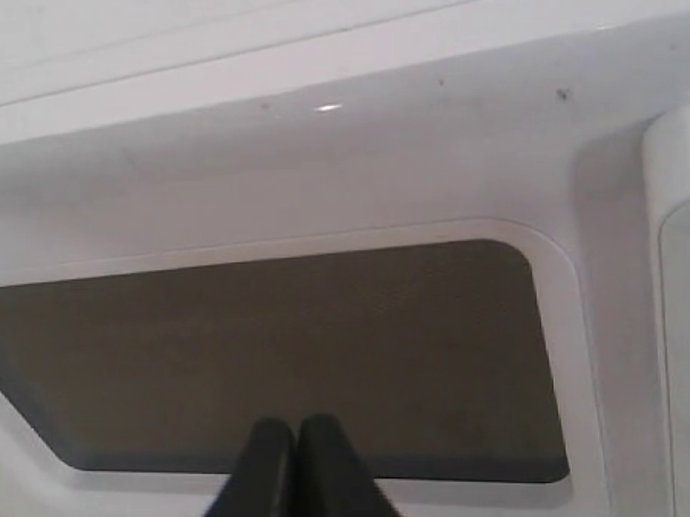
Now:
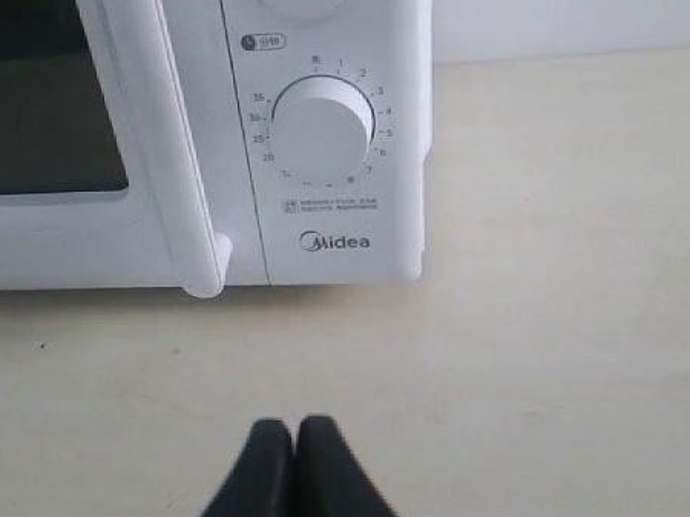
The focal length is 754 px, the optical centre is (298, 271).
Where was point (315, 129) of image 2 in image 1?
out of view
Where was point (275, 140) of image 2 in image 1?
out of view
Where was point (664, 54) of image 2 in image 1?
out of view
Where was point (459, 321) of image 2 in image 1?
out of view
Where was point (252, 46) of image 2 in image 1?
out of view
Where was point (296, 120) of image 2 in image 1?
out of view
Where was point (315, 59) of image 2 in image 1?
out of view
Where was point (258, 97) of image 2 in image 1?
out of view
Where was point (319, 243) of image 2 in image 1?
out of view
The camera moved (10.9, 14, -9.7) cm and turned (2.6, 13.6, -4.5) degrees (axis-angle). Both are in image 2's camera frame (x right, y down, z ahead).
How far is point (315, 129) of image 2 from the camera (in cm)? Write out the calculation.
Same point in image 1: out of view, so can't triangulate
Depth by eye ~ 32.8 cm
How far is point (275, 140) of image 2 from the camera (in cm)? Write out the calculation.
Same point in image 1: out of view, so can't triangulate
Depth by eye ~ 33.6 cm
